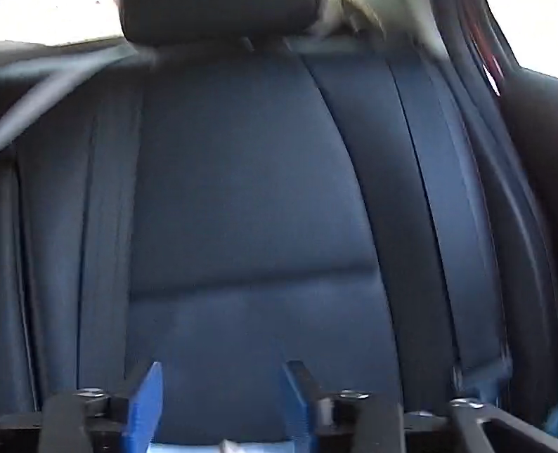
Do you think the surface at (263, 401) or the surface at (379, 437) is closer to the camera?
The surface at (379, 437)
Do you think the surface at (495, 156) or the surface at (28, 122) is closer to the camera?
The surface at (28, 122)
I'm wondering how far the surface at (281, 290) is from the surface at (379, 437). Use centimetres.
46.8 cm
Please tell me the depth of the surface at (281, 290) as seen from the camera. Use centimetres.
54.7 cm
i need the depth for the surface at (324, 194)
Use centimetres.
55.9 cm
